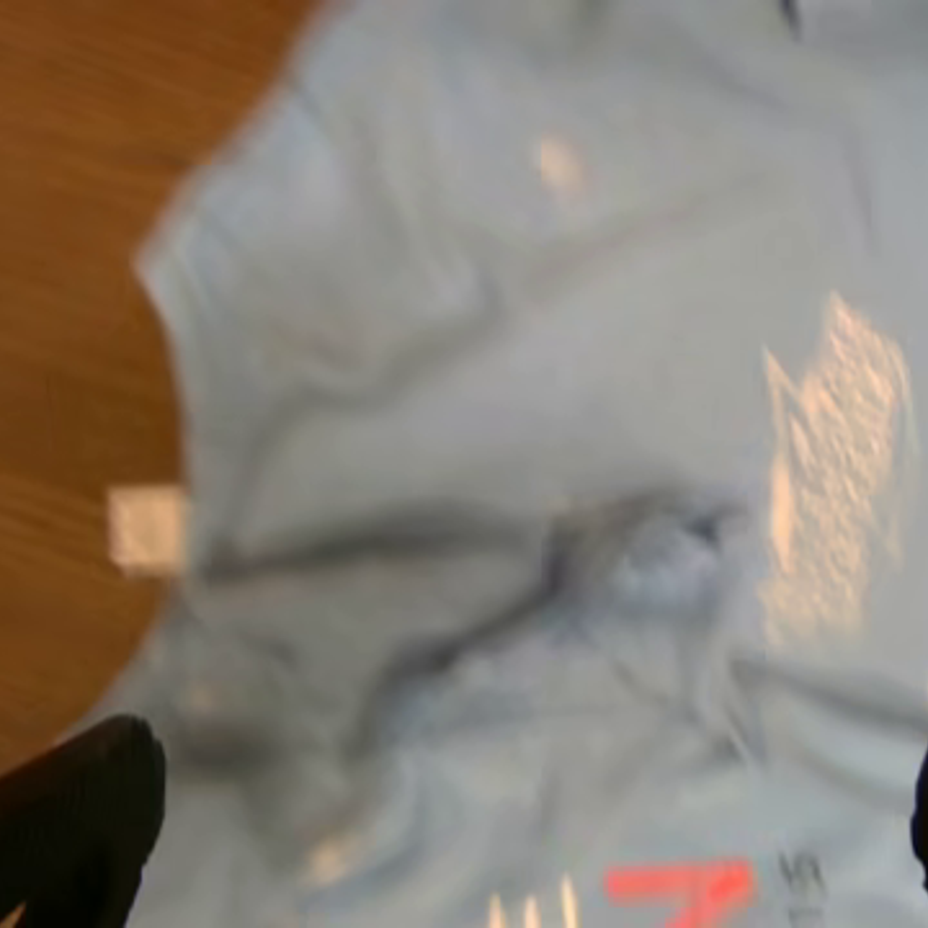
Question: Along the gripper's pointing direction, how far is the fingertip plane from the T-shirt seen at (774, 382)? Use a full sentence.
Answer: The remaining forward travel before the fingers are even with the T-shirt seen at (774, 382) is 0.221 meters.

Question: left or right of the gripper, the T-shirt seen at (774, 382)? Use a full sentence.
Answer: Compared with the jaws, the T-shirt seen at (774, 382) is off to the right.

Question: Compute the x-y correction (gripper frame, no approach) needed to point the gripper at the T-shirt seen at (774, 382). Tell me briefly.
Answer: It's 0.085 meters right and 0.036 meters down.

